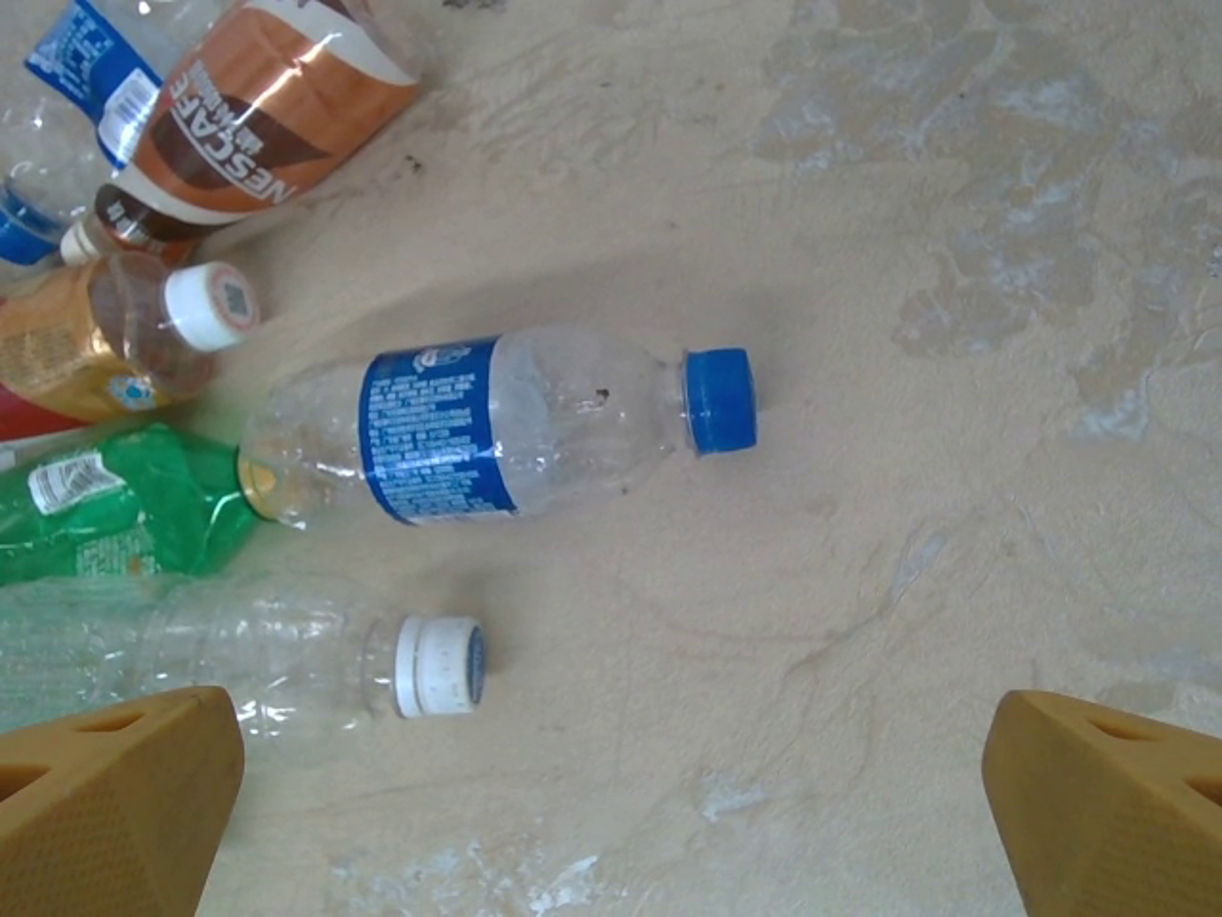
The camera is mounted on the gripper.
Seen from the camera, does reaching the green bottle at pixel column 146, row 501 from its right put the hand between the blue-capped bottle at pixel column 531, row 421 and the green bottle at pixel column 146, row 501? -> Yes
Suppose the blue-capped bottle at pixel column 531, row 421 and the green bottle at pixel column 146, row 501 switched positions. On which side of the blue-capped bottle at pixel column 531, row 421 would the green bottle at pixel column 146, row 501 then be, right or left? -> Right
